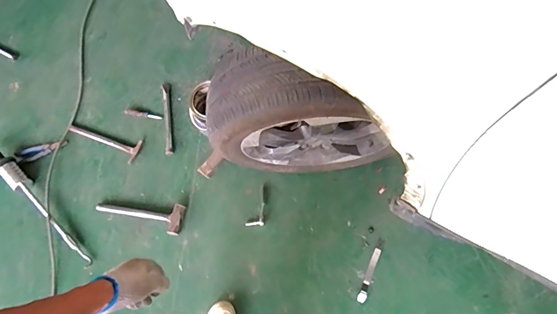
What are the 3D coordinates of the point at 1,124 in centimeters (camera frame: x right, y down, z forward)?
(-110.9, -12.8, 157.5)

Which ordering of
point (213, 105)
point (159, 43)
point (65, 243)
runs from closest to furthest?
point (213, 105) < point (65, 243) < point (159, 43)

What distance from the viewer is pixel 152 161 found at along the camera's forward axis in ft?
5.025

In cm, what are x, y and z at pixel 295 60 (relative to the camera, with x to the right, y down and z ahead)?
(3.5, -20.0, 82.5)

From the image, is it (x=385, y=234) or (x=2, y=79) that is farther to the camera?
(x=2, y=79)

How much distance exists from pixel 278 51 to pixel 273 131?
1.178 feet

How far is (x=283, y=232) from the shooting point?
1433 mm

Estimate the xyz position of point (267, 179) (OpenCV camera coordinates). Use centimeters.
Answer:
(-4.3, 8.6, 151.3)

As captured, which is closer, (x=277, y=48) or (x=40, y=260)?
(x=277, y=48)

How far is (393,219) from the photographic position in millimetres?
1474

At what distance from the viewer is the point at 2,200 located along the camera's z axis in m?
1.439

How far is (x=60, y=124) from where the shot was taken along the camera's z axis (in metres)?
1.580

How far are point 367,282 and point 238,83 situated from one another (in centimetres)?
85.5

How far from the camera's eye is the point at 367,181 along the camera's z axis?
152.8 centimetres

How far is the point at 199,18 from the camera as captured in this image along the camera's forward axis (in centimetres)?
90.9

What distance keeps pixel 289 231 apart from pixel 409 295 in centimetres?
47.2

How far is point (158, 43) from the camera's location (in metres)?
1.722

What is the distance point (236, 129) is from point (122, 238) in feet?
2.288

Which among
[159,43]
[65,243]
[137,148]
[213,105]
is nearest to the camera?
[213,105]

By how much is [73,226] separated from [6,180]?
300mm

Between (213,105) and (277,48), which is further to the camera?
(213,105)

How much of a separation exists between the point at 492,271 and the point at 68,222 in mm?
1563

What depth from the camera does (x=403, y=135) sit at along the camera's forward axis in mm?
827
